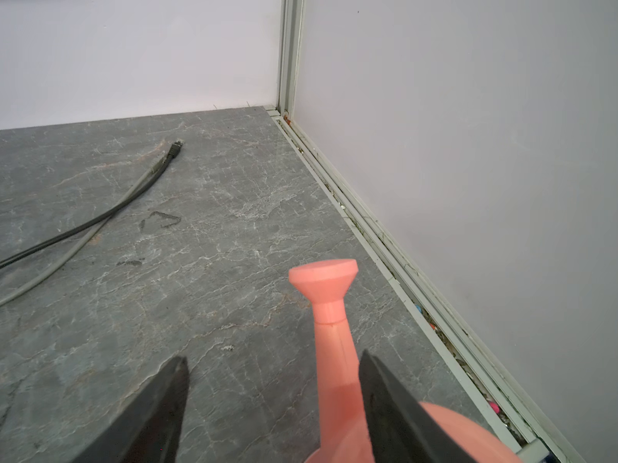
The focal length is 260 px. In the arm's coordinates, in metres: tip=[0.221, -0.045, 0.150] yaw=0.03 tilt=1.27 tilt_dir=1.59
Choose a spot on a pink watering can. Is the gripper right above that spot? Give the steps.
Pink watering can: at (330, 313)
Where the gripper would land: (264, 442)
Error right in the picture: about 0.035 m
Error up in the picture: about 0.040 m
Picture right, in the arm's axes = (cos(yaw), sin(yaw)) = (cos(0.03), sin(0.03)) = (1.000, 0.030)
Picture up, in the arm's axes = (-sin(yaw), cos(yaw)) = (-0.030, 1.000)
Move = error right * picture right + error up * picture up = 0.035 * (1.000, 0.030) + 0.040 * (-0.030, 1.000) = (0.034, 0.041) m
Target = tip + move = (0.221, -0.045) + (0.034, 0.041) = (0.255, -0.004) m
Length of the move = sqrt(0.034^2 + 0.041^2) = 0.053 m
Lined up (within 0.02 m)? 0.053 >= 0.02, so no
